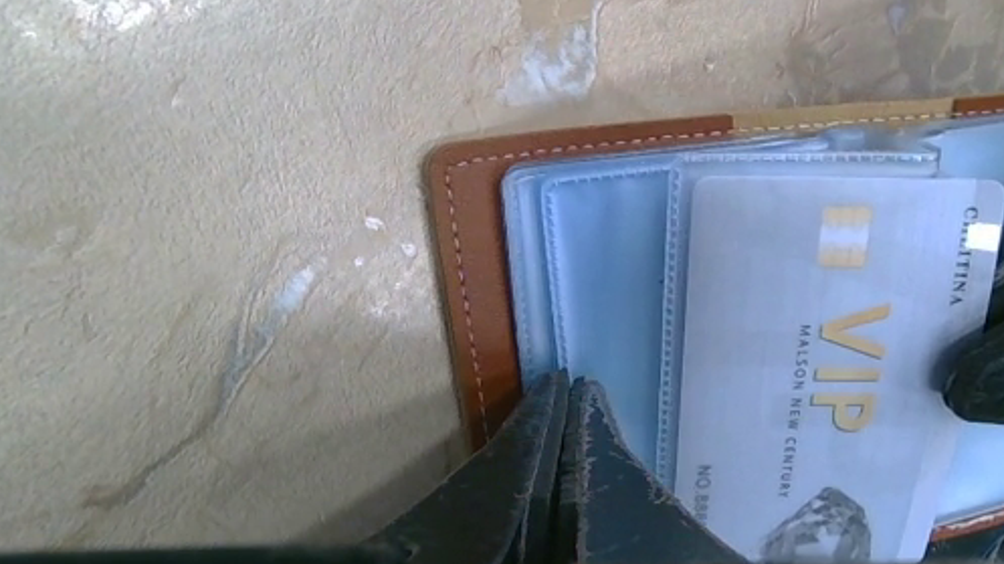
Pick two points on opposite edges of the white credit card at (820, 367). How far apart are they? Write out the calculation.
True size ≈ 4.9 cm
Opposite edges: (684, 359), (940, 374)
Apparent size = √((940 - 684)² + (374 - 359)²) = 256 px
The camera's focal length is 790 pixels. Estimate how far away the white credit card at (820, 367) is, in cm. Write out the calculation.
Depth = focal length × true size / apparent size = 790 × 4.9 / 256 = 15.1 cm
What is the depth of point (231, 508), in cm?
12.4
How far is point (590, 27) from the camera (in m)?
0.153
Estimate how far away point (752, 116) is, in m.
0.146
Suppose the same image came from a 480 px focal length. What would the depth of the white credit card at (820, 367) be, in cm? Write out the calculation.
Depth = focal length × true size / apparent size = 480 × 4.9 / 256 = 9.2 cm
